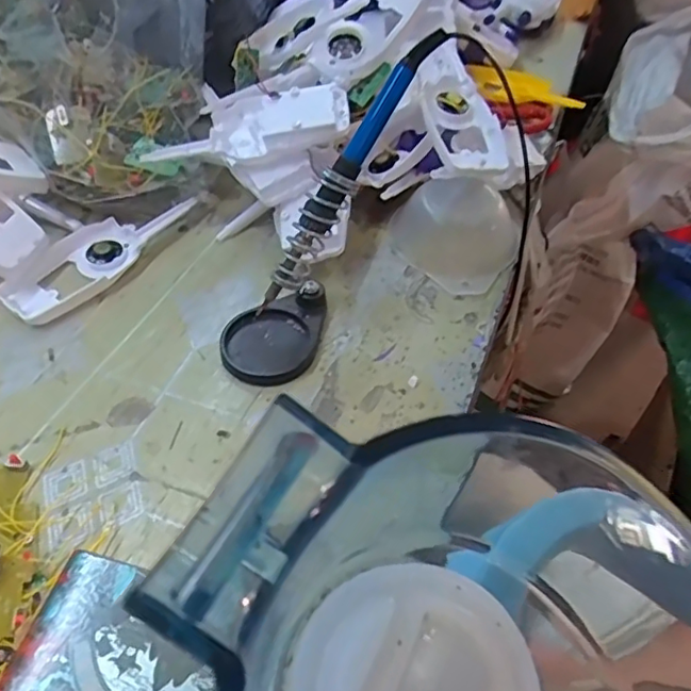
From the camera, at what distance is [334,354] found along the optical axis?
0.458 meters

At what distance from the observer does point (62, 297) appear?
488 mm

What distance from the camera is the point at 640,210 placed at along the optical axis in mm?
856

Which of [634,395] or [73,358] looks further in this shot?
[634,395]

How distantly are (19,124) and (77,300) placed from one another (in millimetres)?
156

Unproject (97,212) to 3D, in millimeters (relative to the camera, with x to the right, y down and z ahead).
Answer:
(-209, -112, 543)

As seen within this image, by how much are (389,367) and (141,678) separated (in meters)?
0.264

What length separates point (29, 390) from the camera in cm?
43.5

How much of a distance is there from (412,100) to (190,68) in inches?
8.02

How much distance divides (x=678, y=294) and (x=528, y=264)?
0.287 meters

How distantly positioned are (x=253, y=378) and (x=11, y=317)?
0.191m

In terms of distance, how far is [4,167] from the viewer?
1.640ft

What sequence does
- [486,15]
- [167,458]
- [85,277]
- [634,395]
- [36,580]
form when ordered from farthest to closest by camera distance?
[634,395] > [486,15] > [85,277] > [167,458] > [36,580]

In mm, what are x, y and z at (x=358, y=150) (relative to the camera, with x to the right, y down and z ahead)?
(8, -124, 407)

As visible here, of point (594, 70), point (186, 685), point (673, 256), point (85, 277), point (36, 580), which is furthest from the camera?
point (594, 70)

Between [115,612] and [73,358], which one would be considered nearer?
[115,612]

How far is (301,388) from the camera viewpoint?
1.438 feet

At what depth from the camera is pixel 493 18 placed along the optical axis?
734 mm

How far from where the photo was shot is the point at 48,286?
500 mm

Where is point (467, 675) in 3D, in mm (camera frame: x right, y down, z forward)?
(15, 39, 72)

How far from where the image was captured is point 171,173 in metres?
0.535

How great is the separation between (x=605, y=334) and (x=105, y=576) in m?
1.059

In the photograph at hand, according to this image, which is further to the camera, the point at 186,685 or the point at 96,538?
the point at 96,538
